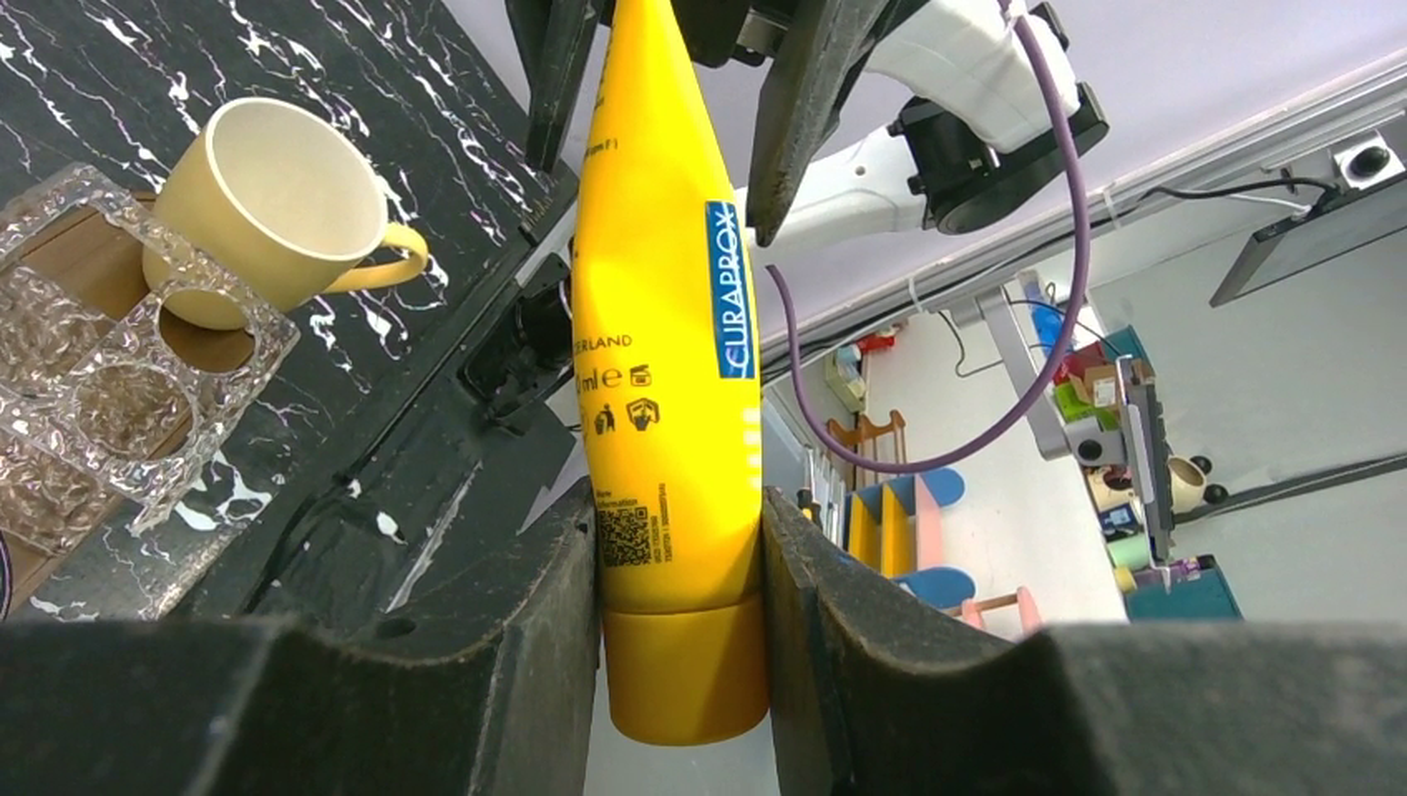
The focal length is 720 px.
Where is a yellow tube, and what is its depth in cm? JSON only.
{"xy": [674, 382], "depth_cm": 12.0}
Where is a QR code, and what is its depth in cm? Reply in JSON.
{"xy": [626, 534], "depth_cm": 12.0}
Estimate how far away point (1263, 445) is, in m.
2.793
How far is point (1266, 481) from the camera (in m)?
2.722
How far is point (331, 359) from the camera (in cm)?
44.9
